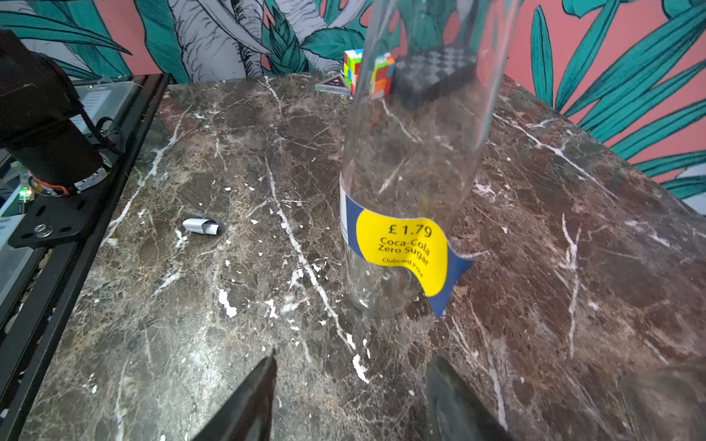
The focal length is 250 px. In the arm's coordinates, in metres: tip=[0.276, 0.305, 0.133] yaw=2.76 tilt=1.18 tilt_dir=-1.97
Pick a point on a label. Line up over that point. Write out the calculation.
Label: pixel (400, 247)
Where the gripper would land: (343, 410)
Error right in the picture ≈ 0.028 m
Error up in the picture ≈ 0.062 m
Picture right, in the arm's axes = (cos(yaw), sin(yaw)) = (cos(2.76), sin(2.76)) = (-0.928, 0.372)
Picture up, in the arm's axes = (-sin(yaw), cos(yaw)) = (-0.372, -0.928)
Move = error right × picture right + error up × picture up = 0.028 × (-0.928, 0.372) + 0.062 × (-0.372, -0.928) = (-0.049, -0.047) m
Target = tip + move = (0.276, 0.305) + (-0.049, -0.047) = (0.227, 0.258) m
Distance to move = √((-0.049)² + (-0.047)²) = 0.068 m
Lined up before the move (within 0.02 m)? 0.068 ≥ 0.02, so no
